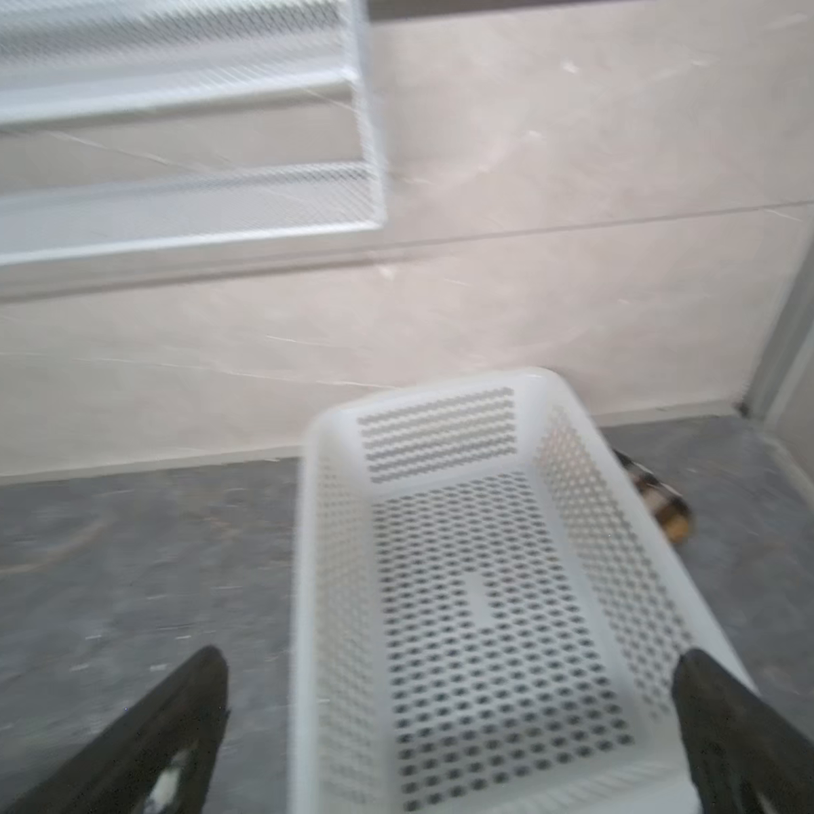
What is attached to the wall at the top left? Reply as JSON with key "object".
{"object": "metal mesh rack"}
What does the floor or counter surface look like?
Grey, stone-like surface
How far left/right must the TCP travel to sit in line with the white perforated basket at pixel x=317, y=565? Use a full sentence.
Compared with the fingertips, the white perforated basket at pixel x=317, y=565 sits off to the side by 10.8 centimetres left.
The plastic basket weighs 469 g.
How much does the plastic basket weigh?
469 g
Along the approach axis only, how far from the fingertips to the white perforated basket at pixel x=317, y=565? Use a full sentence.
In the gripper's forward direction, the gap from the tips to the white perforated basket at pixel x=317, y=565 measures 19.4 centimetres.
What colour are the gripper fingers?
Black
